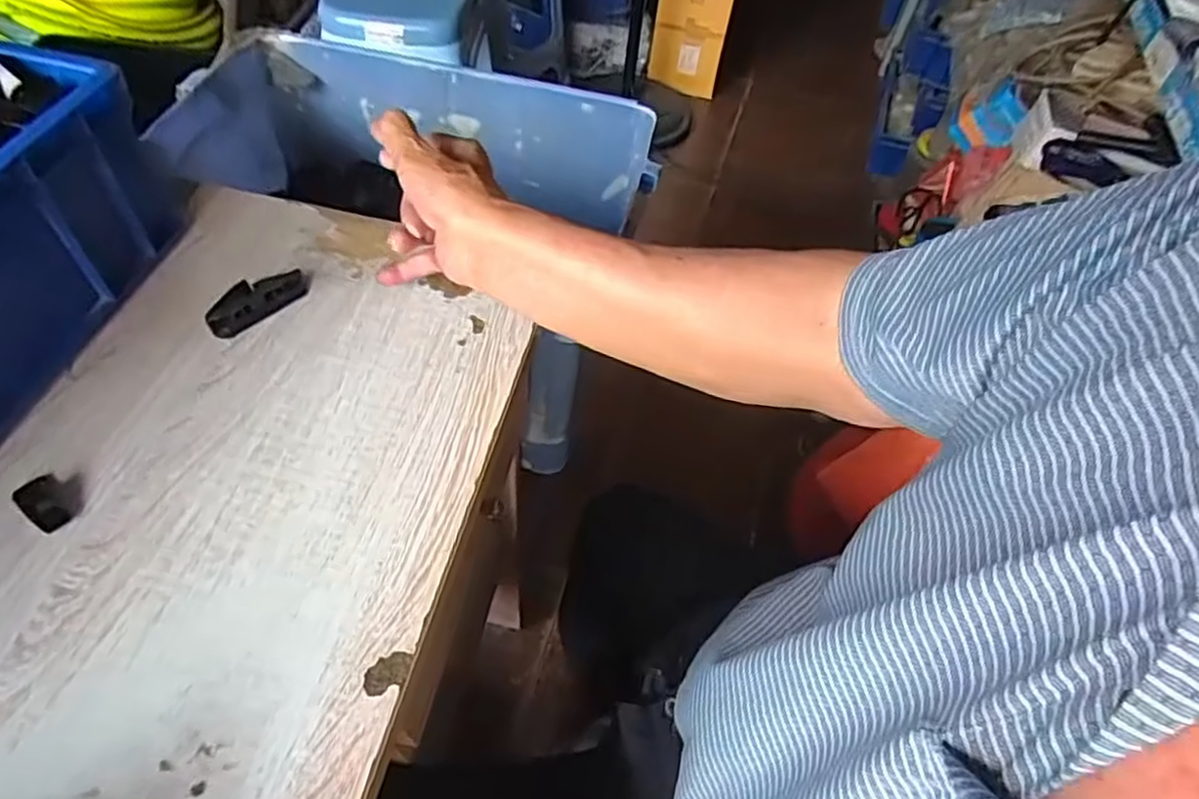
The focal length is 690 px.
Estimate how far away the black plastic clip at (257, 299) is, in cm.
49.9
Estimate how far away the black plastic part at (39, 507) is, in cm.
39.8
